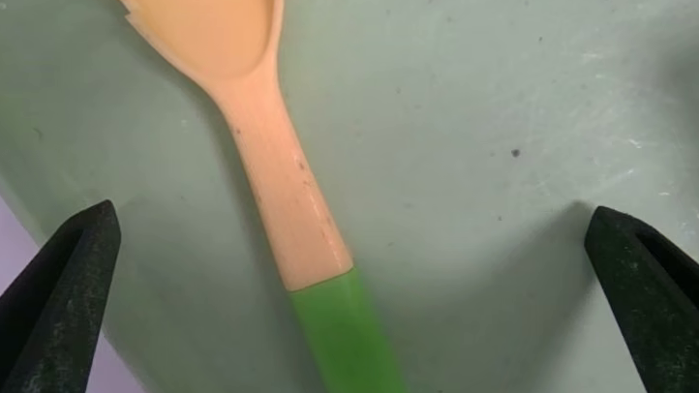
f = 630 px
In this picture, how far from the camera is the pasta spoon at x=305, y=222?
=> 12.6 cm
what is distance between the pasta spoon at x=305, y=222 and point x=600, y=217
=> 5.8 cm
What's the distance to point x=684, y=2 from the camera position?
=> 13.1 cm
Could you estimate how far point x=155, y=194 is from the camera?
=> 13.0 cm
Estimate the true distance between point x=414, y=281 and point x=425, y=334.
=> 1.3 cm
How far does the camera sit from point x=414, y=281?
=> 13.8 cm
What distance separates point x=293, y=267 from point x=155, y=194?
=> 3.4 cm
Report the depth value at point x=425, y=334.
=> 14.0 cm
